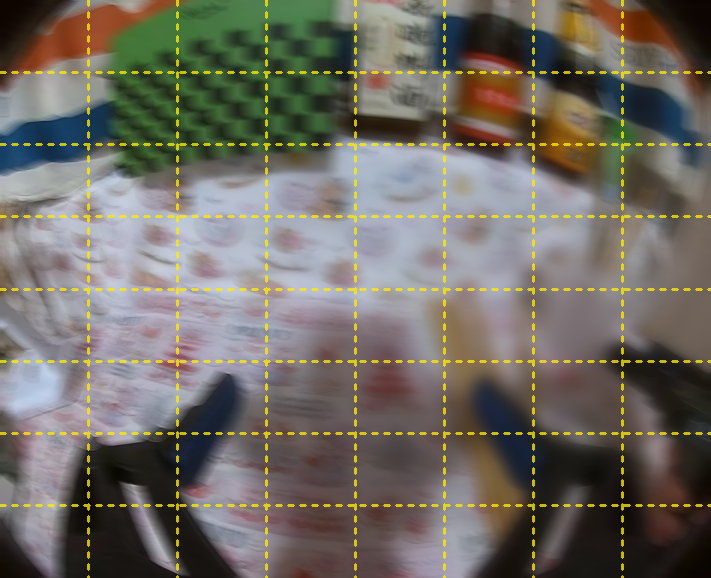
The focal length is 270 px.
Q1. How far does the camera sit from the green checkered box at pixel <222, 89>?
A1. 4.8 inches.

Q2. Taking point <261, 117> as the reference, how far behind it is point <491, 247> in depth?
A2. 3.9 inches.

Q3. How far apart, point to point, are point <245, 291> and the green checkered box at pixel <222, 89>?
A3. 7.4 inches.

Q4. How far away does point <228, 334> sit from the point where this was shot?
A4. 8.7 inches.

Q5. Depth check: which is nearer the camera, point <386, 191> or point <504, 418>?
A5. Point <504, 418>.

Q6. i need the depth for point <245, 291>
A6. 10.1 inches.

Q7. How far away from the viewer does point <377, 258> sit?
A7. 9.5 inches.

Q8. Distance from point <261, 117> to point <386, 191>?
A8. 4.3 inches.

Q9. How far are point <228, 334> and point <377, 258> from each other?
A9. 5.9 inches.

